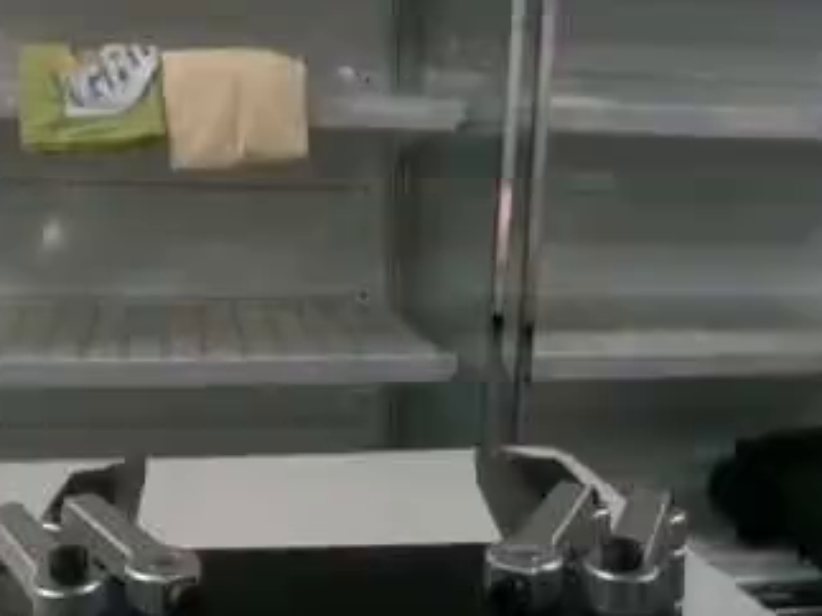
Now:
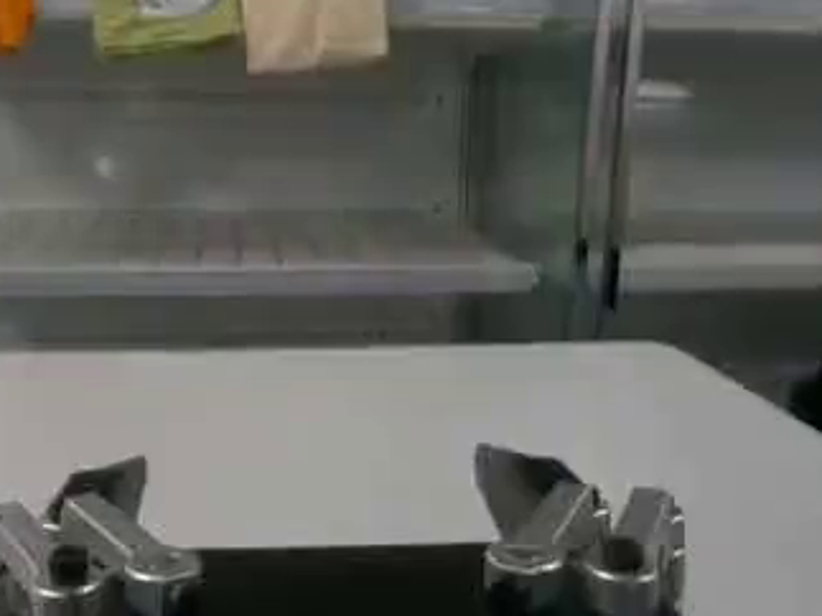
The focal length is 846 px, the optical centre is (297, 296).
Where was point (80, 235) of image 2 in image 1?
[6, 324]
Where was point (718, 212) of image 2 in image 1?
[634, 299]
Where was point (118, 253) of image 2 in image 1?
[42, 343]
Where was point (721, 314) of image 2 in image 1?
[641, 397]
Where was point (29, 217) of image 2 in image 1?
out of view
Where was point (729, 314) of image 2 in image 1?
[648, 397]
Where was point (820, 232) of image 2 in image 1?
[728, 319]
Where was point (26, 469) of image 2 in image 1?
out of view
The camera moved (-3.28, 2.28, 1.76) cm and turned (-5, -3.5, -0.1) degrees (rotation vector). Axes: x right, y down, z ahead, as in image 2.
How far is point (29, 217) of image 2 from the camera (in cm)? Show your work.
Match in image 1: out of view, so can't triangulate
Estimated depth ≈ 147.0 cm
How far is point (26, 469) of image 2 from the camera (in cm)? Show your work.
Match in image 1: out of view, so can't triangulate
Estimated depth ≈ 44.4 cm
